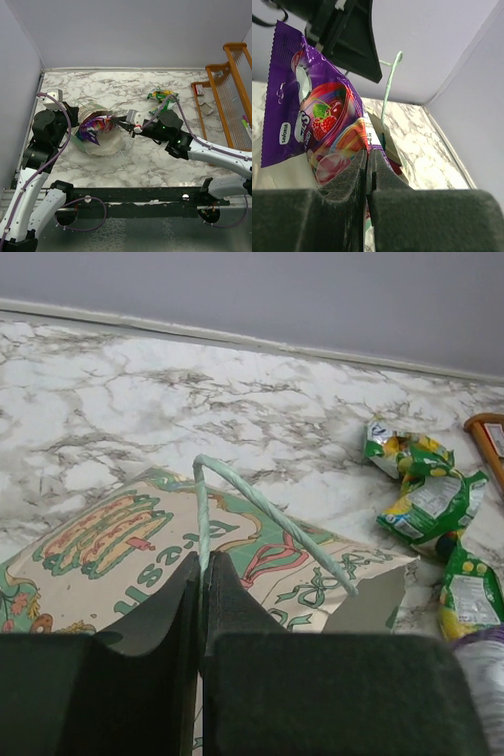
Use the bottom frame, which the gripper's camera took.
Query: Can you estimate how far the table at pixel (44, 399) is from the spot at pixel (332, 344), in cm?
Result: My estimate is 49.1 cm.
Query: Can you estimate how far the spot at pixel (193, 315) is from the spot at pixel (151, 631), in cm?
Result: My estimate is 65.2 cm.
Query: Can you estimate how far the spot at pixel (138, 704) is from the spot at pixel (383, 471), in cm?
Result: My estimate is 61.5 cm.
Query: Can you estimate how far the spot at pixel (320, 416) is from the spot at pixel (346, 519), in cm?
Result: My estimate is 17.7 cm.
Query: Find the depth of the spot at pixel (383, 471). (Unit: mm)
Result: About 623 mm from the camera.
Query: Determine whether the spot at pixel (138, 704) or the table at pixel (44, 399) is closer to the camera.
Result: That would be the spot at pixel (138, 704).
